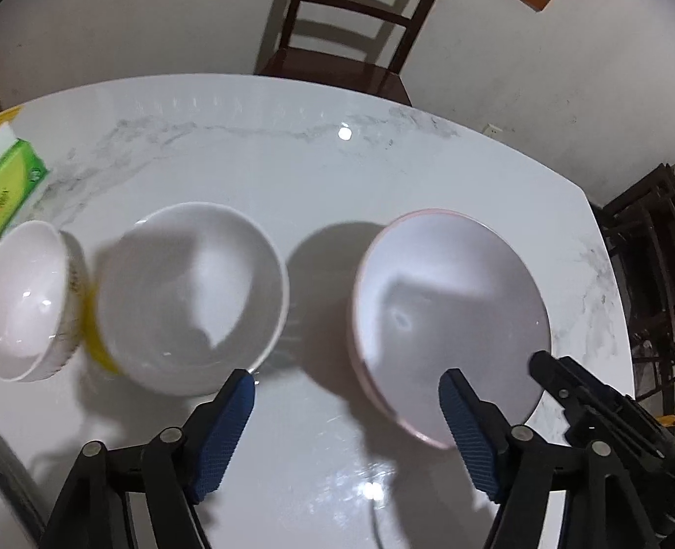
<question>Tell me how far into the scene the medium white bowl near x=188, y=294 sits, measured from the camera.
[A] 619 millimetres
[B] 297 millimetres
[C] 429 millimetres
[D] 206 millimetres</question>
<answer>D</answer>
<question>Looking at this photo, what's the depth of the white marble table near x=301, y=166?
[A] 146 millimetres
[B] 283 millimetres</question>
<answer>B</answer>
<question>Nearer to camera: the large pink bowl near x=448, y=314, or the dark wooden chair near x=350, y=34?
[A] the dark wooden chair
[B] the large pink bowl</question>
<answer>B</answer>
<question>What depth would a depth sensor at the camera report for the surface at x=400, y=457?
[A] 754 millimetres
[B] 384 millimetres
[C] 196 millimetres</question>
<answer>C</answer>
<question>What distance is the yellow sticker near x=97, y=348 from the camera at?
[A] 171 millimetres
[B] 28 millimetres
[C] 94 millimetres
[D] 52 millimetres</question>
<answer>A</answer>
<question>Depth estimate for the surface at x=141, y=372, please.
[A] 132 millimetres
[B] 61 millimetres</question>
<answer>A</answer>
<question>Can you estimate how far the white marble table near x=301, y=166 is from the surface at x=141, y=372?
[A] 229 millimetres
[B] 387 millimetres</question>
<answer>A</answer>
